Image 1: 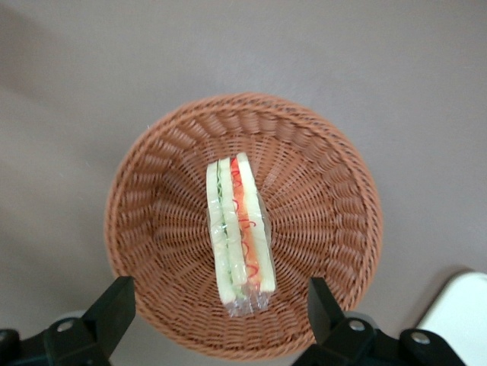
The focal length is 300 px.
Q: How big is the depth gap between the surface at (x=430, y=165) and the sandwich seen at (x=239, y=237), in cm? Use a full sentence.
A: The surface at (x=430, y=165) sits deeper in the scene than the sandwich seen at (x=239, y=237), by 9.6 centimetres.
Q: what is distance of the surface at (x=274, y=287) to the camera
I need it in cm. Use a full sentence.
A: Along the camera's viewing axis, the surface at (x=274, y=287) is 24.7 centimetres out.
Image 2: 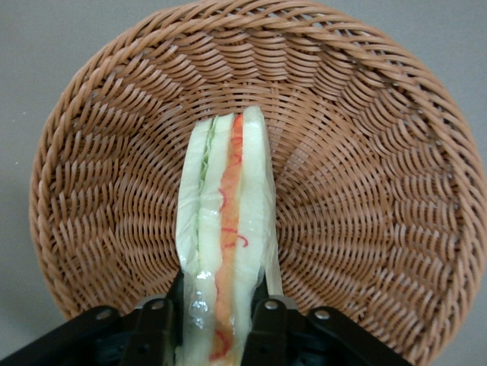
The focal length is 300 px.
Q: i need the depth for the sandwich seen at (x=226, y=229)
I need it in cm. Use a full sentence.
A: From the viewpoint of this photo, the sandwich seen at (x=226, y=229) is 14.3 centimetres away.
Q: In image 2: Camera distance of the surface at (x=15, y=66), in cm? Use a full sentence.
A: Seen from the camera, the surface at (x=15, y=66) lies at a depth of 23.3 centimetres.
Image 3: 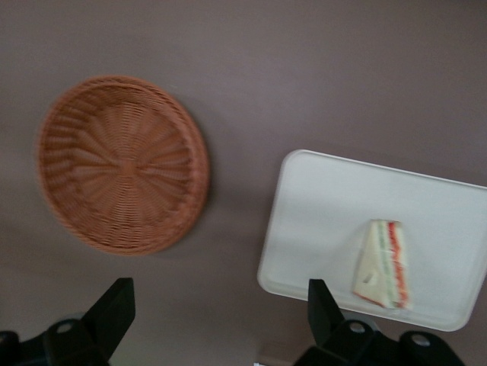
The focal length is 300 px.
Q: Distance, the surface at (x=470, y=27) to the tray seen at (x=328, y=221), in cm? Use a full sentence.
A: The distance from the surface at (x=470, y=27) to the tray seen at (x=328, y=221) is 36.7 centimetres.
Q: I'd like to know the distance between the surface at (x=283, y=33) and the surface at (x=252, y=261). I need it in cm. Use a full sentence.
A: The distance of the surface at (x=283, y=33) from the surface at (x=252, y=261) is about 39.1 centimetres.
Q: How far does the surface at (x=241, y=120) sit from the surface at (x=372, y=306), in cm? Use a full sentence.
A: A straight line from the surface at (x=372, y=306) to the surface at (x=241, y=120) would be 40.9 centimetres long.
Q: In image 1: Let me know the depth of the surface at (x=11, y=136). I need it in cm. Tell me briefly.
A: The depth of the surface at (x=11, y=136) is 35.4 centimetres.
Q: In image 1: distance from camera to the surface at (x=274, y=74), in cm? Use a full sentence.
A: From the lens, the surface at (x=274, y=74) is about 33.8 centimetres away.
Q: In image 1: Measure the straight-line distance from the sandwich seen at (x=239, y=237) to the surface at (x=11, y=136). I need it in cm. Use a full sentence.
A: A string stretched from the sandwich seen at (x=239, y=237) to the surface at (x=11, y=136) would measure 31.2 centimetres.
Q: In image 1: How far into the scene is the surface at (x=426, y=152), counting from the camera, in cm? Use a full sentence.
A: Along the camera's viewing axis, the surface at (x=426, y=152) is 34.8 centimetres out.
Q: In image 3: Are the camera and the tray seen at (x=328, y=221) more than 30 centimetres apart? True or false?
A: True
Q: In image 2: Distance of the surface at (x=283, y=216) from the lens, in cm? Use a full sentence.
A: The camera sees the surface at (x=283, y=216) at a depth of 22.9 centimetres.
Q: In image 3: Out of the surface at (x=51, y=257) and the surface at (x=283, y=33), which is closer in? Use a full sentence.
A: For the surface at (x=51, y=257) versus the surface at (x=283, y=33), closer to the camera is the surface at (x=283, y=33).
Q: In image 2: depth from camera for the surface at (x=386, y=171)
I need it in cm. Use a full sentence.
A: The camera sees the surface at (x=386, y=171) at a depth of 21.0 centimetres.
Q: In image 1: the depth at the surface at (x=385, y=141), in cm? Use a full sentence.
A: In camera coordinates, the surface at (x=385, y=141) has a depth of 34.7 centimetres.
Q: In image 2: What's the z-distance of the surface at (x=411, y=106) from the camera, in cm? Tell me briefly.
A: The surface at (x=411, y=106) is at a depth of 16.3 centimetres.
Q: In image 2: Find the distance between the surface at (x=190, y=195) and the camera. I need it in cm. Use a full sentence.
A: Measured from the camera, the surface at (x=190, y=195) is 15.4 centimetres away.
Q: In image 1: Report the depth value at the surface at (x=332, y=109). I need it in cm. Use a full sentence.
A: In camera coordinates, the surface at (x=332, y=109) has a depth of 34.3 centimetres.
